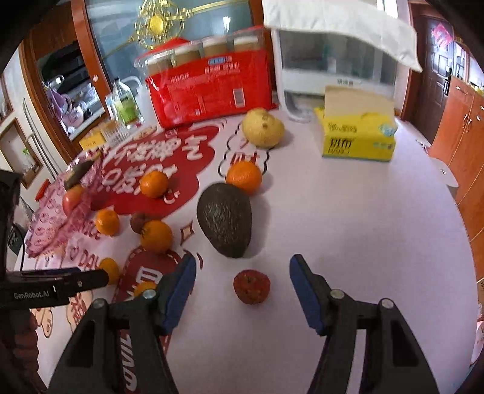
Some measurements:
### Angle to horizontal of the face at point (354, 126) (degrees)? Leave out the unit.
20

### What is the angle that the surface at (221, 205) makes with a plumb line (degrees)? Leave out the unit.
75

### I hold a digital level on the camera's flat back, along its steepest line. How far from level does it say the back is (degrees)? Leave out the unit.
42

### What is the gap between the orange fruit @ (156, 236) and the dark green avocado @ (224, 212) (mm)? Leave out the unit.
39

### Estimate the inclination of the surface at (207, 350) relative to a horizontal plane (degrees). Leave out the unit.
0

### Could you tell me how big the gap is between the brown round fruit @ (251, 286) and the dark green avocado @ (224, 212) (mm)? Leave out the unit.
18

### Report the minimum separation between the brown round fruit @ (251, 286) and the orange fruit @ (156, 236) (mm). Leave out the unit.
86

